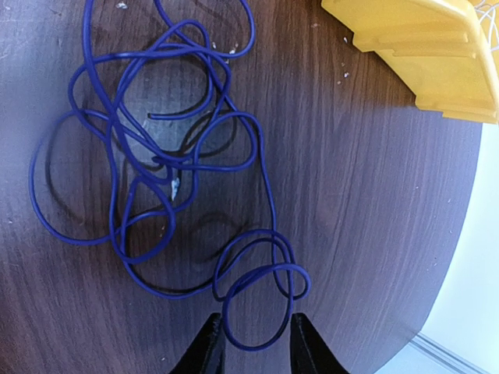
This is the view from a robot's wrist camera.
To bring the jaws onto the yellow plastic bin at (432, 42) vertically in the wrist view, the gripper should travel four inches up.
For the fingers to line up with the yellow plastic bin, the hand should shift three inches to the right.
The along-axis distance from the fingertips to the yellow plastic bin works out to two inches.
